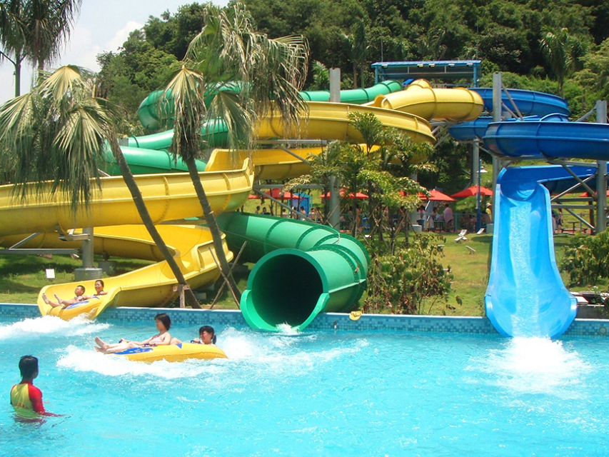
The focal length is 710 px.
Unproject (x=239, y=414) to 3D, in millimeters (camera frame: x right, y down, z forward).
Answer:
(-666, 1908, 7333)

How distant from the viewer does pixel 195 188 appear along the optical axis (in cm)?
1174

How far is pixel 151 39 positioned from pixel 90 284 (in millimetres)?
47757

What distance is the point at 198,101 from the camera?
35.6 ft

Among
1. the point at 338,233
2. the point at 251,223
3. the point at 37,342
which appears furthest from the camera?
the point at 251,223

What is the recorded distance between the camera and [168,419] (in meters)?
7.19

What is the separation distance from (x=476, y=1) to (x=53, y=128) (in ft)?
140

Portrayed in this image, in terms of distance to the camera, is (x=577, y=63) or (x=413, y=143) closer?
(x=413, y=143)

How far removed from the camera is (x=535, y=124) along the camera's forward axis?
50.3ft

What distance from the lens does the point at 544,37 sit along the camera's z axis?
42.0 metres

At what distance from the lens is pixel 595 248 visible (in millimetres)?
11829

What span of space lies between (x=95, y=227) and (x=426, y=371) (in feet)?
28.4

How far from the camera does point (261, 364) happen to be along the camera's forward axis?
9.13m

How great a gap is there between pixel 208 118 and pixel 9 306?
15.5ft

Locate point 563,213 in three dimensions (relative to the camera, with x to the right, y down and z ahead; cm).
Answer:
(1074, -61, 2961)

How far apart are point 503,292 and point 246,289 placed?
4.25 m

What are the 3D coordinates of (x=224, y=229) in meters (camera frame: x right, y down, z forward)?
(-1.78, 0.02, 15.96)

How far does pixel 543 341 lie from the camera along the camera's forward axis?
10.1m

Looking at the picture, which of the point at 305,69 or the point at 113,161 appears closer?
the point at 305,69

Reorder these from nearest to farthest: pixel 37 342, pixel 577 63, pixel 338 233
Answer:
pixel 37 342
pixel 338 233
pixel 577 63

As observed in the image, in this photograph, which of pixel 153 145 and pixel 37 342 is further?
pixel 153 145

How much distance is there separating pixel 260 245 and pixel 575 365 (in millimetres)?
7509

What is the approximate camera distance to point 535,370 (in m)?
8.77
